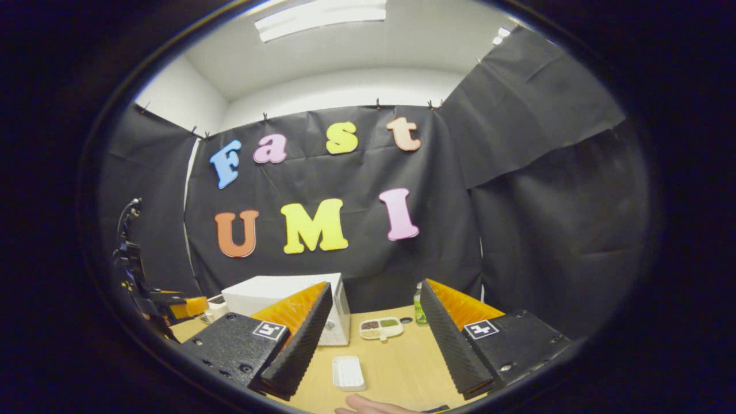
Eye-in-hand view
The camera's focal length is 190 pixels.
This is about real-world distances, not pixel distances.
The segment joining the spot at (391, 200) and the spot at (326, 140) has a length of 57.8 centimetres.
The Euclidean distance from the spot at (484, 308) to the spot at (393, 104) measures 140.6 centimetres.
Of the spot at (399, 199) and the spot at (484, 308), the one in front from the camera's view is the spot at (484, 308).
